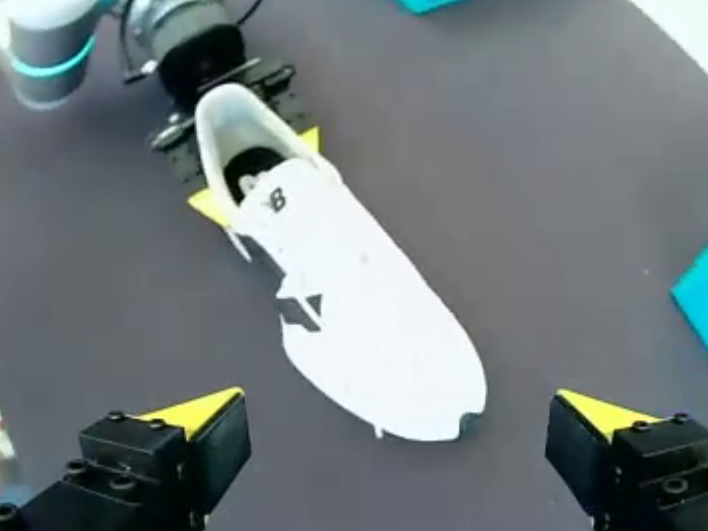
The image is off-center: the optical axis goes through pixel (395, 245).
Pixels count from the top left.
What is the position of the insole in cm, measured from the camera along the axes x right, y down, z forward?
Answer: (-11.7, -6.7, 32.2)
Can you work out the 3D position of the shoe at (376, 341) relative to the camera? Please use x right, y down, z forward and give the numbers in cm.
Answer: (-1.5, 5.9, 25.2)
